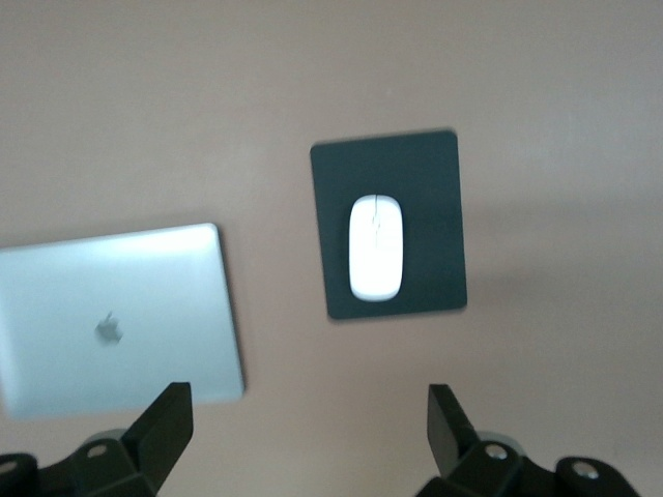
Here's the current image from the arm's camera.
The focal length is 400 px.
1. Which vertical rule-of-thirds line is the shut silver laptop nearer to: right or left?
Left
2. The white mouse is not as close as the shut silver laptop to which side edge of the photo, right or left?
Left
